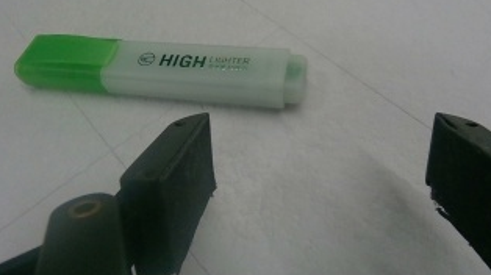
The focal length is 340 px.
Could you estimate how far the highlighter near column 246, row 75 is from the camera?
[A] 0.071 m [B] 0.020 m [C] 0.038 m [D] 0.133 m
D
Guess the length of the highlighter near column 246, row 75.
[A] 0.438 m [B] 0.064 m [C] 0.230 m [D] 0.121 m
D
